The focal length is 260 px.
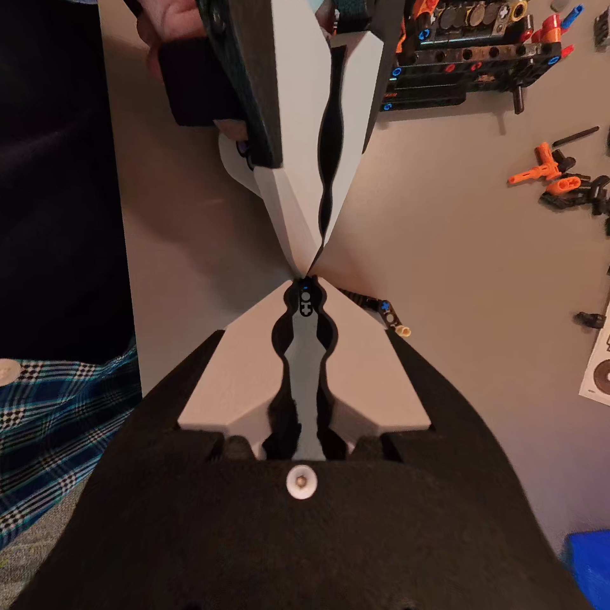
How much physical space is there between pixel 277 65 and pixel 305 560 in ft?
0.380

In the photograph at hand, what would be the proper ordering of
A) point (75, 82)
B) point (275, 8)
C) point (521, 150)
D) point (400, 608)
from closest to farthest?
1. point (400, 608)
2. point (275, 8)
3. point (75, 82)
4. point (521, 150)

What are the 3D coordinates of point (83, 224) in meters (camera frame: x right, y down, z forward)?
(-0.130, -0.047, 0.150)

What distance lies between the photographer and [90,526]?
47 mm

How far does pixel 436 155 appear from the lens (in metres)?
0.170

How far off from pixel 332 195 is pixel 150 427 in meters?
0.113

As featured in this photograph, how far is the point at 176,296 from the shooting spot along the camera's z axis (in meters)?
0.159

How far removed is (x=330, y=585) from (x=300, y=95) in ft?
0.394

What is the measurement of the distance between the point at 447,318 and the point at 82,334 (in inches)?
8.94

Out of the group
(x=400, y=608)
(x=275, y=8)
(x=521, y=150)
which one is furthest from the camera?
(x=521, y=150)

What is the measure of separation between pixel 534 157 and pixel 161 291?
0.853 ft

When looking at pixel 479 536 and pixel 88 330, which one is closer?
pixel 479 536

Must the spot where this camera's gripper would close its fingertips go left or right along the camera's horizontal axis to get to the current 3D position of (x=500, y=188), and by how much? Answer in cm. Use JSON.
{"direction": "right", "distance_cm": 13.0}

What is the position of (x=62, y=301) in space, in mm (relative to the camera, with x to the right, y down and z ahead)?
(-136, -2, 143)

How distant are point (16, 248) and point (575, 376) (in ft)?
1.082

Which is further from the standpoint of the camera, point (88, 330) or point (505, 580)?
point (88, 330)

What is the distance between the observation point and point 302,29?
0.247ft

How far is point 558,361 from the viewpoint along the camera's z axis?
0.168 metres

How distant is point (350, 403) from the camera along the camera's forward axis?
6.8cm

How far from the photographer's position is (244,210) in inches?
6.41

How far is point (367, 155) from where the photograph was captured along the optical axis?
168 millimetres

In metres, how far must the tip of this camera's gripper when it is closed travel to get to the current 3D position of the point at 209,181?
0.088

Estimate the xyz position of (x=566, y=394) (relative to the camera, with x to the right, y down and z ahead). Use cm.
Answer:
(17.1, 5.9, 16.8)

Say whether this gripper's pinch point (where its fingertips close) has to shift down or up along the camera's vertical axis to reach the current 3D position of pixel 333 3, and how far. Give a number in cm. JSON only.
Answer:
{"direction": "up", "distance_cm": 9.7}

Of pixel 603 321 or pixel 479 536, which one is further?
pixel 603 321

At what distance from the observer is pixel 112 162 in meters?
0.164

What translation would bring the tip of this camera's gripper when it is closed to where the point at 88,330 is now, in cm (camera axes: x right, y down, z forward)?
(-13.4, 3.0, 0.5)
